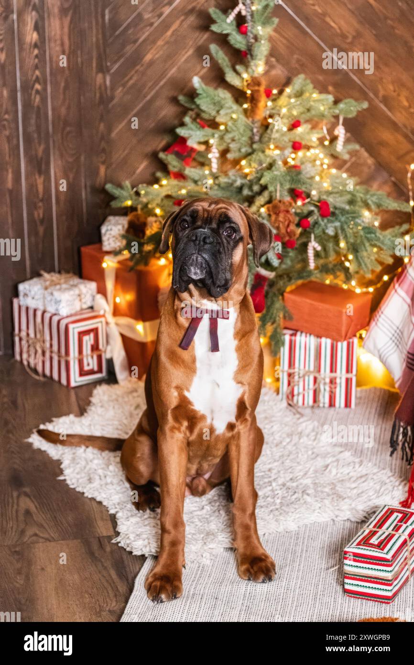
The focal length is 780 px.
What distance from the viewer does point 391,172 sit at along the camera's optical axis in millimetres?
4180

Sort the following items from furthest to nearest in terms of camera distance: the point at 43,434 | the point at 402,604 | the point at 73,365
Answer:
the point at 73,365 → the point at 43,434 → the point at 402,604

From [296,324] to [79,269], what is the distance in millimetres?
1483

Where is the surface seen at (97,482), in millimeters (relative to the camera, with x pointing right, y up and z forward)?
(-424, -582, 3012)

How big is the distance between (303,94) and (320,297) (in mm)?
1049

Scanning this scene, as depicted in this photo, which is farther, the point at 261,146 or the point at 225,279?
the point at 261,146

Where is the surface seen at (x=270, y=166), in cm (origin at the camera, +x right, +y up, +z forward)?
(30, 78, 366)

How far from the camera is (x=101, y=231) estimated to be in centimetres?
429

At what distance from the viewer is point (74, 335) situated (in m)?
4.00

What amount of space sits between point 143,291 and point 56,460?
1.06 meters

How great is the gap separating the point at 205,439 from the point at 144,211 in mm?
1802

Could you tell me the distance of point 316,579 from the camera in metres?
2.44

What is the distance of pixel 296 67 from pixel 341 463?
2.17 meters

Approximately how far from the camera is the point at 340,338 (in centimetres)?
362

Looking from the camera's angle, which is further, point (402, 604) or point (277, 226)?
point (277, 226)

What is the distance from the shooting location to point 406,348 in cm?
317

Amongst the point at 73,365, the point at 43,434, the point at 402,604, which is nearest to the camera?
the point at 402,604

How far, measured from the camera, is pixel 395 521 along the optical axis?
8.25ft

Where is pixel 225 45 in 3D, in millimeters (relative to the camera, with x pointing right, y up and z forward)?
(100, 1552, 4203)

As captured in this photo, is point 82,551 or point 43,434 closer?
point 82,551

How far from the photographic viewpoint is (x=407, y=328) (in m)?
3.17

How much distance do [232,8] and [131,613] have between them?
3147 millimetres

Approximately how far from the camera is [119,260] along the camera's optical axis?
160 inches
